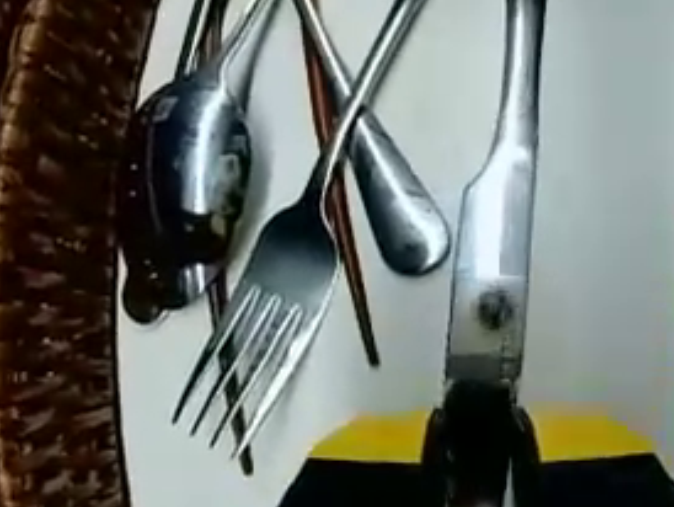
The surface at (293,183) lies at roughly 15 cm from the camera.
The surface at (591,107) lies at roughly 13 cm from the camera.
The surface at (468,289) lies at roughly 13 cm from the camera.
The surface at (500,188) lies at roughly 13 cm from the camera.
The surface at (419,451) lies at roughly 9 cm from the camera.
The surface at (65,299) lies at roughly 14 cm from the camera.
